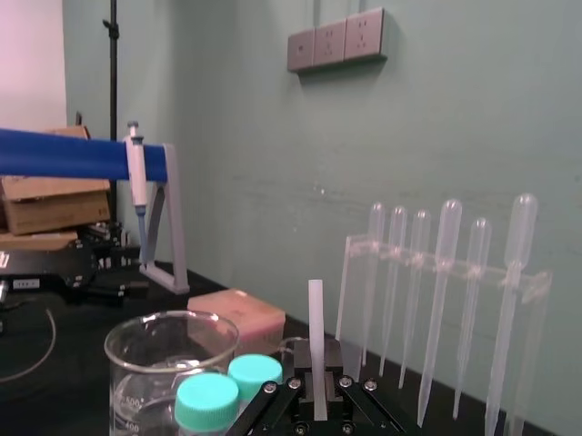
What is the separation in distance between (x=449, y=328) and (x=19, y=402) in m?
0.633

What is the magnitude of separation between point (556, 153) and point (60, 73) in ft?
9.289

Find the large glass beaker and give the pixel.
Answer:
(137, 367)

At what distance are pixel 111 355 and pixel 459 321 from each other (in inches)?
23.28

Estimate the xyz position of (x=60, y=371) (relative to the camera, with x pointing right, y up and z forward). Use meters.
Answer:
(-0.261, -0.166, 0.396)

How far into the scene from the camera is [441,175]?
675 mm

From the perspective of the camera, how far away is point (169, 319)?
0.298 meters

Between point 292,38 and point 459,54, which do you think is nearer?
point 459,54

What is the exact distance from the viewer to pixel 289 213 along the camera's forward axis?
0.956 meters

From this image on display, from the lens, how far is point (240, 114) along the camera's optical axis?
42.37 inches

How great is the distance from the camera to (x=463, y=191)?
2.131 ft

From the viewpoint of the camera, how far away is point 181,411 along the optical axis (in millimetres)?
183

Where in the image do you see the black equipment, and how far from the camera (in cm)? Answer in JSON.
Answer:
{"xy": [45, 269], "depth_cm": 36.0}

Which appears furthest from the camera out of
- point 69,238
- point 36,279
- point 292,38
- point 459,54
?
point 69,238

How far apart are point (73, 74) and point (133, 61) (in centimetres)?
100.3

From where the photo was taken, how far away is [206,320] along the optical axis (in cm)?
30.3

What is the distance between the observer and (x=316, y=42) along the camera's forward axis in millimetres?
812

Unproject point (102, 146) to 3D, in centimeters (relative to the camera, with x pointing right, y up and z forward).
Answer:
(-31.5, 12.7, 58.3)

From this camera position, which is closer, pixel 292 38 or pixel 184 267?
pixel 184 267
